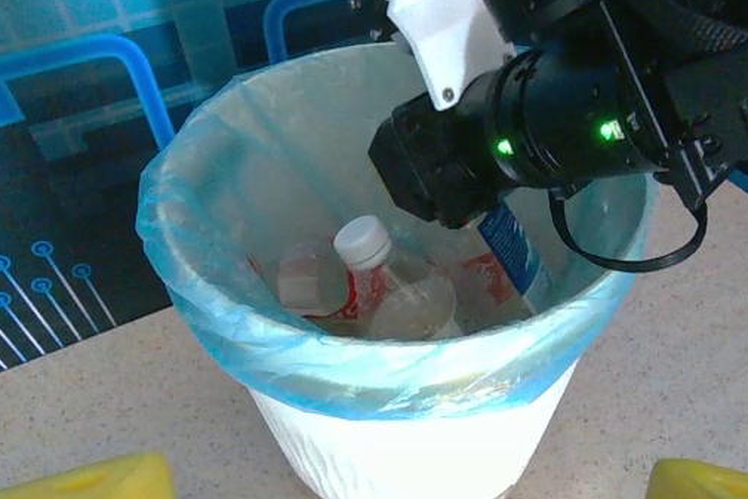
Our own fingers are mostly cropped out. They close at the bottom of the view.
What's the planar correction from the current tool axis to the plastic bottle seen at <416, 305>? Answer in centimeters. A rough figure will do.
right: 1 centimetre, down: 11 centimetres
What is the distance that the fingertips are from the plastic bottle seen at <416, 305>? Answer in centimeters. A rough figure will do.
28 centimetres
